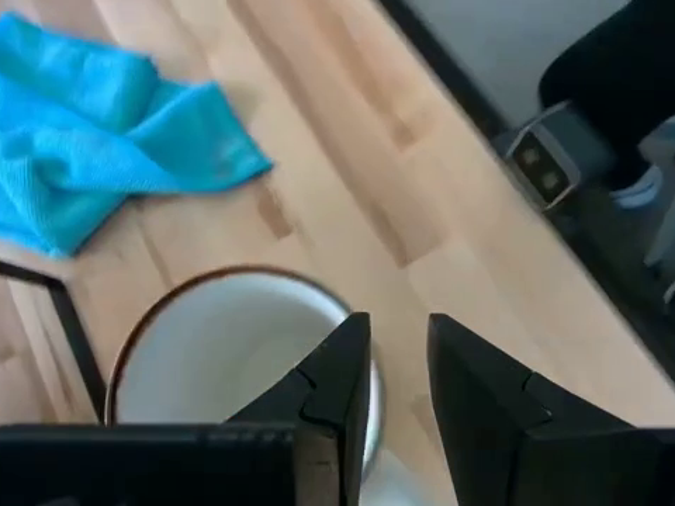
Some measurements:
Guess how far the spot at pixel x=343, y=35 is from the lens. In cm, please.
33.0cm, roughly.
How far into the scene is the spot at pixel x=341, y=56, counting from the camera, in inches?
About 12.8in from the camera.
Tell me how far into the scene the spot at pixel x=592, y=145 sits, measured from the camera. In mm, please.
Somewhere near 231mm.
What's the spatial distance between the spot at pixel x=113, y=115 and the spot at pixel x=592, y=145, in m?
0.298m
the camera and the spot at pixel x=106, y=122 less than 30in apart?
Yes
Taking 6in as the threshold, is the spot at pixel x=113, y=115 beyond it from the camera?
Yes
